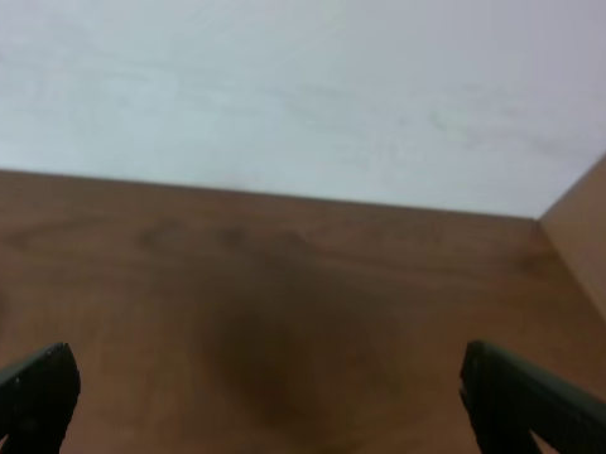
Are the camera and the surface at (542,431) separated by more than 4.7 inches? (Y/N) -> N.
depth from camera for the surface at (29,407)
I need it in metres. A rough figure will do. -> 0.07 metres.
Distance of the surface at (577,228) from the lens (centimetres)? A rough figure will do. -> 59 centimetres.
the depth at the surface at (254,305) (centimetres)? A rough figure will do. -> 42 centimetres.
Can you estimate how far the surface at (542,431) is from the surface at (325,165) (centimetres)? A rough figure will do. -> 46 centimetres.
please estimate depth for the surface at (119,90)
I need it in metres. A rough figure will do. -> 0.40 metres.
